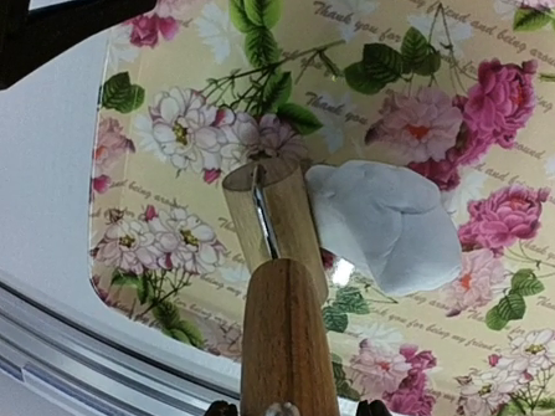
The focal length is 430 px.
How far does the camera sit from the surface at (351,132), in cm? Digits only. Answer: 16.6
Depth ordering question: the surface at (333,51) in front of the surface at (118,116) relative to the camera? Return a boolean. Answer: true
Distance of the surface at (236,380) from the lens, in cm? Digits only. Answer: 24.4
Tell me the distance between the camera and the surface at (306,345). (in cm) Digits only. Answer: 9.9
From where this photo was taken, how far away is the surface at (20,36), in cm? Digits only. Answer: 10.7
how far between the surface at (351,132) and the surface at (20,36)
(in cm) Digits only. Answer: 12.5
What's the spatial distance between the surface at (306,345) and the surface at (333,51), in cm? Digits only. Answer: 11.0
